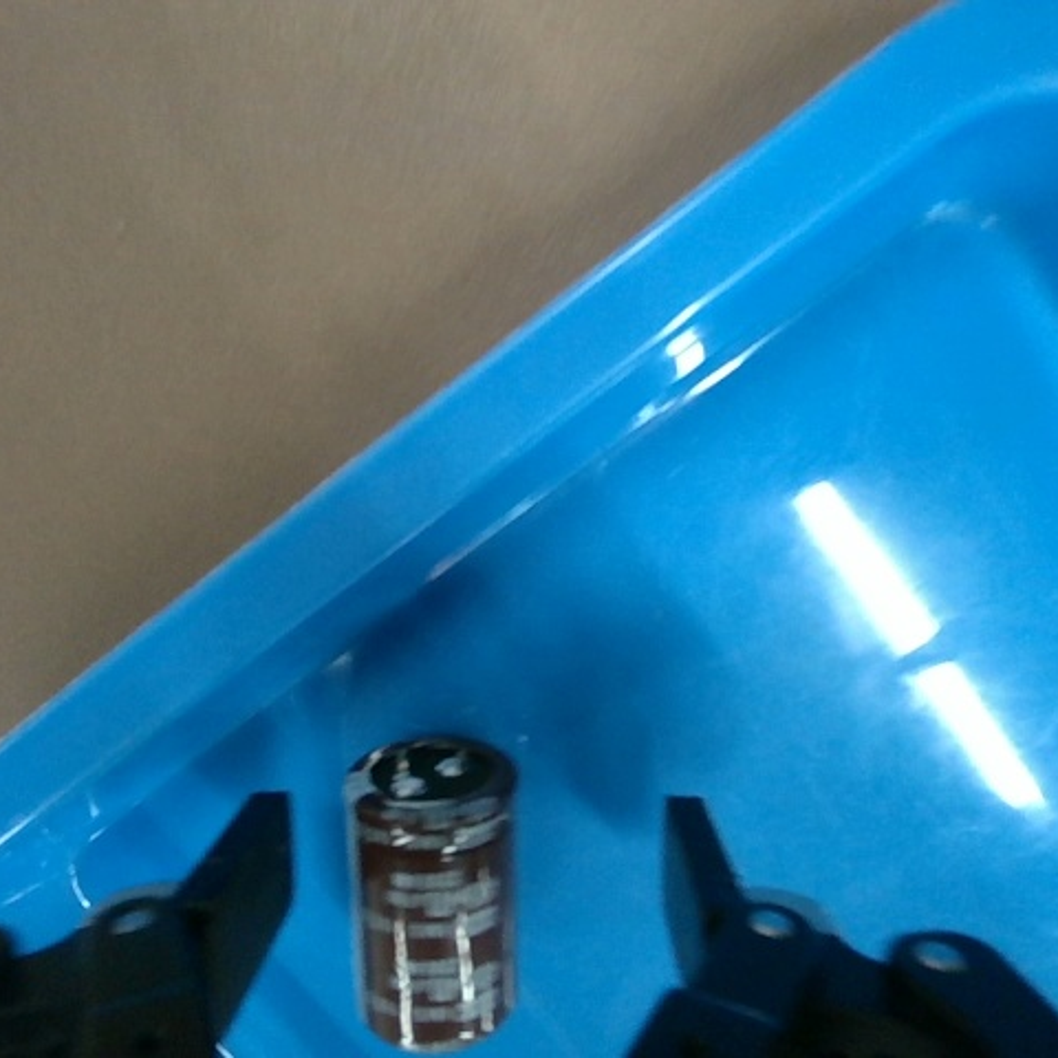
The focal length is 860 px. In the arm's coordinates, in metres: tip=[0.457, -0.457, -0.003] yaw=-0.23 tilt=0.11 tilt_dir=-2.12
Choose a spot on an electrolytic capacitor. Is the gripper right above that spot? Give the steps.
Electrolytic capacitor: at (435, 891)
Spot straight below the gripper: (475, 861)
Offset right in the picture ≈ -0.002 m
Offset up in the picture ≈ 0.015 m, ignoring height (the point only appears below the landing spot because of the viewpoint)
Picture right, in the arm's axes = (cos(yaw), sin(yaw)) = (cos(-0.23), sin(-0.23)) = (0.974, -0.228)
Picture up, in the arm's axes = (-sin(yaw), cos(yaw)) = (0.228, 0.974)
Move = offset right * picture right + offset up * picture up = -0.002 * (0.974, -0.228) + 0.015 * (0.228, 0.974) = (0.001, 0.015) m
Goal = tip + move = (0.457, -0.457) + (0.001, 0.015) = (0.458, -0.442) m
Distance to move = sqrt(0.001^2 + 0.015^2) = 0.015 m
Lined up (within 0.02 m)? 0.015 < 0.02, so yes
